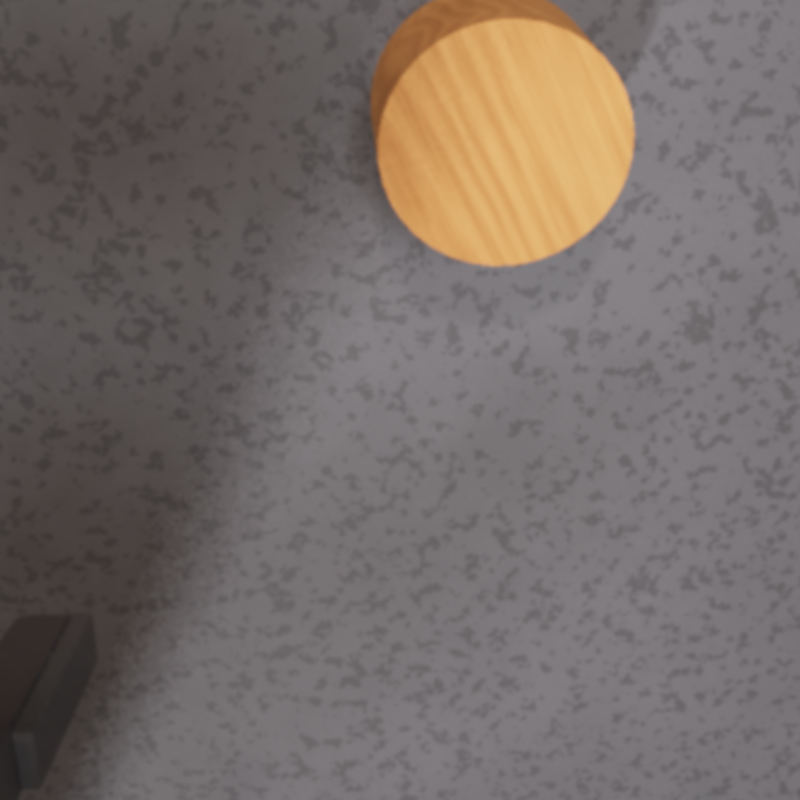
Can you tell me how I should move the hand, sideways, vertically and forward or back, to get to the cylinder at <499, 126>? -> Left: 0.1 inches, up: 1.0 inches, forward: 4.3 inches
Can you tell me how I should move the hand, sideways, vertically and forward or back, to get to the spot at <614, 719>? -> Right: 1.3 inches, down: 5.6 inches, forward: 6.3 inches
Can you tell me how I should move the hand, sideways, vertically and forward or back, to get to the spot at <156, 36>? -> Left: 2.5 inches, up: 1.5 inches, forward: 5.0 inches
